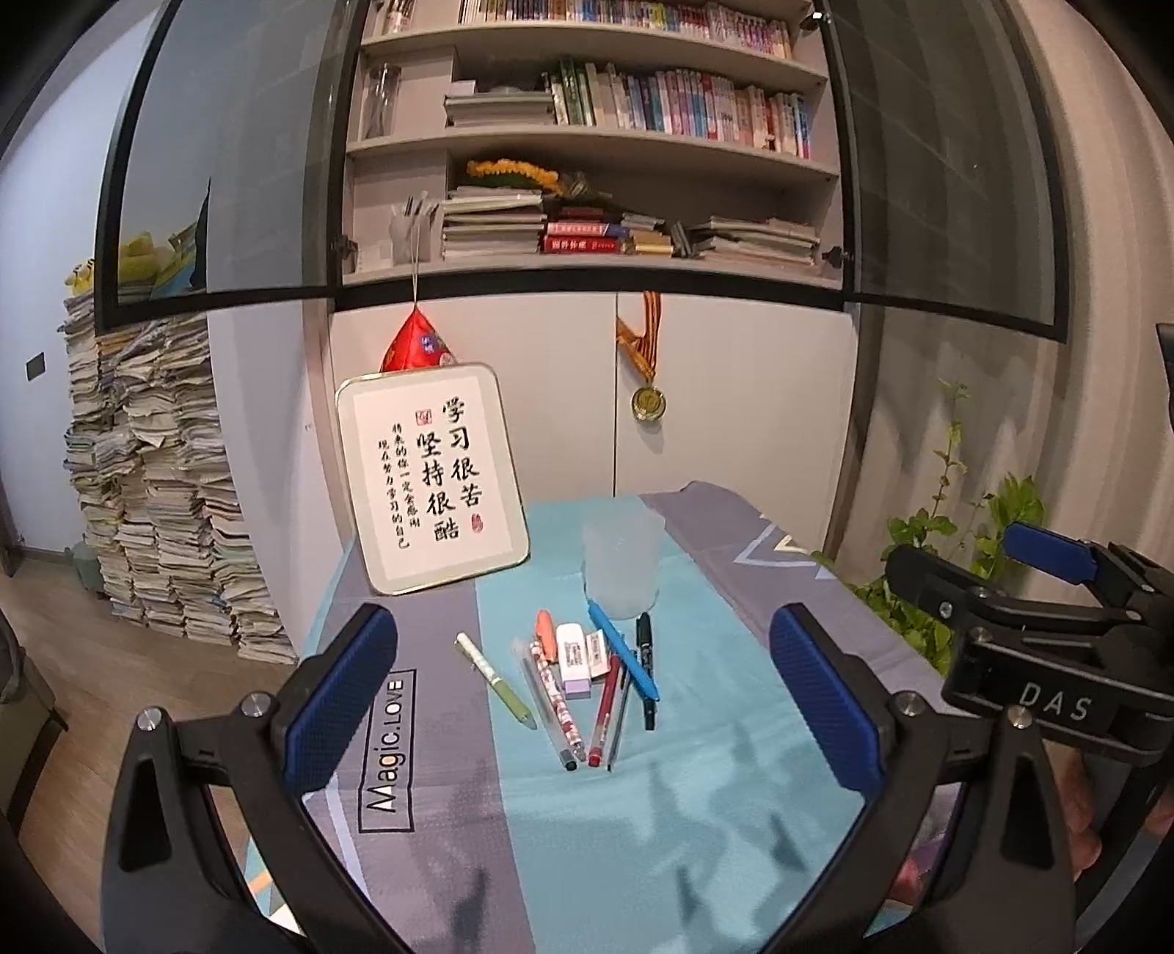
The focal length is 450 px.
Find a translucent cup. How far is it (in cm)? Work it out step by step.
Position in the image: (623, 558)
Opposite edges: (583, 552), (660, 564)
Apparent span = √((660 − 583)² + (564 − 552)²) = 78 px
Physical span ≈ 7.5 cm
Distance = focal length × physical span ÷ apparent span = 450 × 7.5 ÷ 78 = 43.3 cm
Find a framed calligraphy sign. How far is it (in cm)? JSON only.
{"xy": [434, 478], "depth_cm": 48.0}
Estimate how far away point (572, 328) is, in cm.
74.6
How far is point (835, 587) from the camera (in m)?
0.457
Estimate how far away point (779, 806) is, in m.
0.223
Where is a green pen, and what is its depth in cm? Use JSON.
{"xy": [498, 681], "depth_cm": 34.2}
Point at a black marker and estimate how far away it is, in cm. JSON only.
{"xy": [645, 638], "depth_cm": 39.4}
